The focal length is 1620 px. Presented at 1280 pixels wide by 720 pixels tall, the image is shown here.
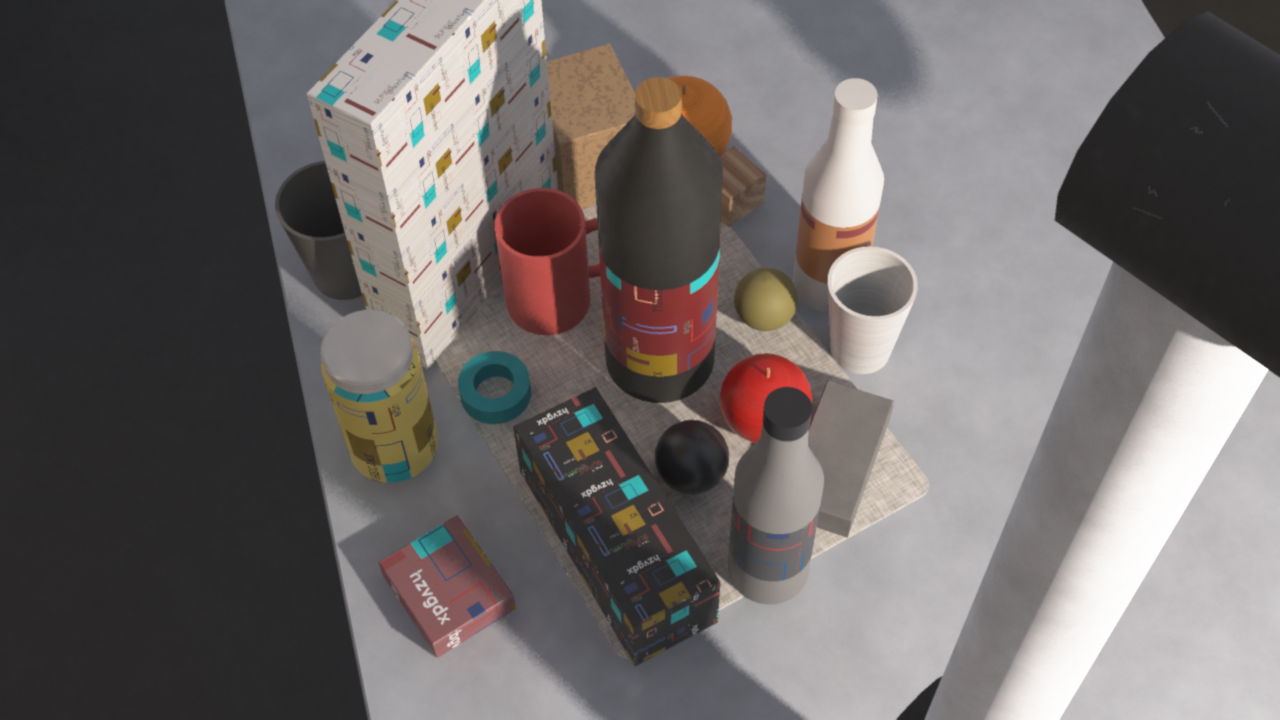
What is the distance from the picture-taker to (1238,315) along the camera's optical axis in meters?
0.474

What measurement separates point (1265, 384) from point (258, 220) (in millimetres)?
1348

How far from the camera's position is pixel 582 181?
1.351 meters

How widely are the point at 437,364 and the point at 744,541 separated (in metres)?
0.323

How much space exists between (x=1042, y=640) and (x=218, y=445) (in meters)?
1.443

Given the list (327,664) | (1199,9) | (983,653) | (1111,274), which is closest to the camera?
(1111,274)

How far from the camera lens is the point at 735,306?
1.295m

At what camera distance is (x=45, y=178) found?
220.2cm

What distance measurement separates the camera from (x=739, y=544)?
1129 mm

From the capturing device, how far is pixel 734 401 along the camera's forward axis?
1.216 m

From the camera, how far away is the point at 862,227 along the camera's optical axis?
1.235m

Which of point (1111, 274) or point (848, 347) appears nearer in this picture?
point (1111, 274)

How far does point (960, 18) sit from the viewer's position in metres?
1.500

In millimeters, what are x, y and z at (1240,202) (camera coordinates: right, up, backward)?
(171, 45, -462)

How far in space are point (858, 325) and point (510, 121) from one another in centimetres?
30.5

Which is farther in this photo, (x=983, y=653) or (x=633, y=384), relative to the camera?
(x=633, y=384)

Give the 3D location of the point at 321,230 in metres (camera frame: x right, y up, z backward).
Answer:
(-0.264, 0.107, -1.340)
